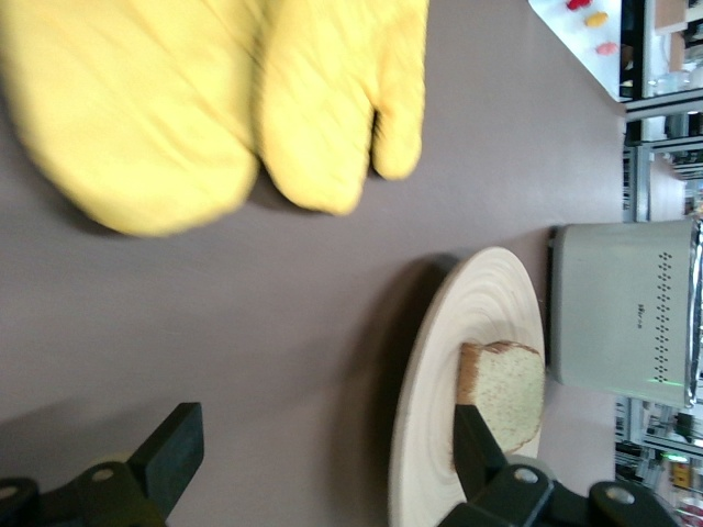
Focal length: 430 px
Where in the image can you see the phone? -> I can't find the phone in this picture.
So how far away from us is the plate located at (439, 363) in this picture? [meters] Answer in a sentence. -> It's about 0.330 metres away.
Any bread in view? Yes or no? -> yes
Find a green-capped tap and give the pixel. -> I'd need a view that shows the green-capped tap, and this one doesn't.
